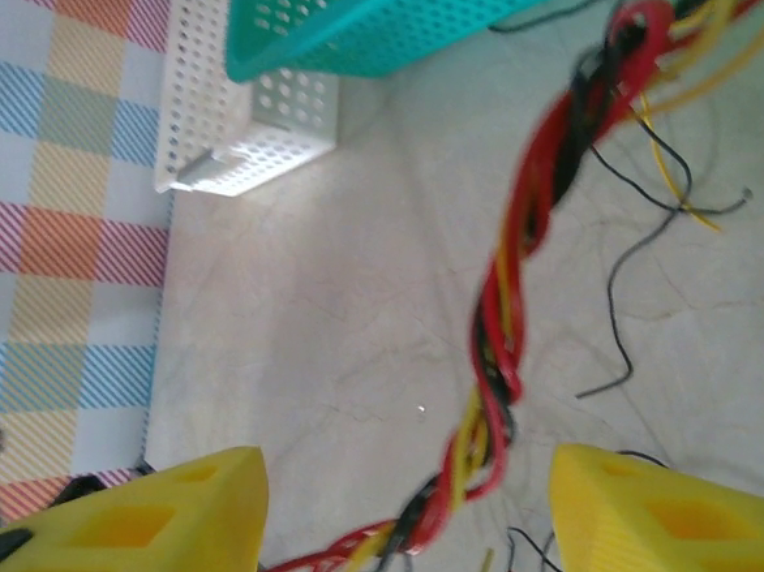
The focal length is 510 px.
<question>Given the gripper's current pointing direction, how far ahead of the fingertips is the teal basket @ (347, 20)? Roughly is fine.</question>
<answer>21 cm.</answer>
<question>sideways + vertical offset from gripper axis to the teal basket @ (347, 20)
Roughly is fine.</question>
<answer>Shift 3 cm left and 8 cm up.</answer>
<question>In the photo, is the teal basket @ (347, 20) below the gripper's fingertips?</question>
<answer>No.</answer>
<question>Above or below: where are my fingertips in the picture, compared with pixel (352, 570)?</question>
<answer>The fingertips appear above pixel (352, 570) in the picture.</answer>
